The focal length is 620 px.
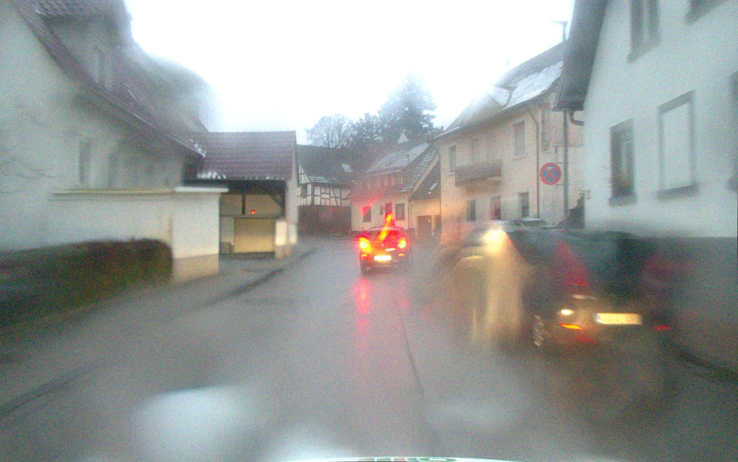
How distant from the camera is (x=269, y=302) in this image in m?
13.1

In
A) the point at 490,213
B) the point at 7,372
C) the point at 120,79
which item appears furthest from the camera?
the point at 490,213

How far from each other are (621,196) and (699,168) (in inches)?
126

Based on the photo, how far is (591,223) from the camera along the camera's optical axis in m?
15.4

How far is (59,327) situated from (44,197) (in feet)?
24.8

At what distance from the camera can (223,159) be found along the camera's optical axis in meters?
29.1

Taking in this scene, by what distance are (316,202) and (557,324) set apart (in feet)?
182

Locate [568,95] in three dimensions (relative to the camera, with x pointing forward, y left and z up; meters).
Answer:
(15.69, -4.89, 3.16)

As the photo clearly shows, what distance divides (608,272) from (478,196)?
2866 cm

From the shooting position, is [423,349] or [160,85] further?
[160,85]

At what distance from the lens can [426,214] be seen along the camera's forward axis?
5188 centimetres

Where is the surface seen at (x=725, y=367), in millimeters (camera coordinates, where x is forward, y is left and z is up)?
(6927, -3909, -1495)

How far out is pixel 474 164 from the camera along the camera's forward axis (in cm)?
3456

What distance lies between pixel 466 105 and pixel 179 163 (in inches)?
682

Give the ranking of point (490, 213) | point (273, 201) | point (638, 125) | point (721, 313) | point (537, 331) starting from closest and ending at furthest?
point (537, 331)
point (721, 313)
point (638, 125)
point (273, 201)
point (490, 213)

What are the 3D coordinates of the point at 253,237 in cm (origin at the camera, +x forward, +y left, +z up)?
(3236, 636, -51)

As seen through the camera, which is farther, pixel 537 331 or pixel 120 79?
pixel 120 79

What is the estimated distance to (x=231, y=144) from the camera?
29.8 m

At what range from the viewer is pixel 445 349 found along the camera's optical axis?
7.97 metres

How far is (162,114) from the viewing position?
86.2 ft

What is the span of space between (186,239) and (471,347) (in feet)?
32.9

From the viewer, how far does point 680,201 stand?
11020 millimetres

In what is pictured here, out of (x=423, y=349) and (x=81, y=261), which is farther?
(x=81, y=261)
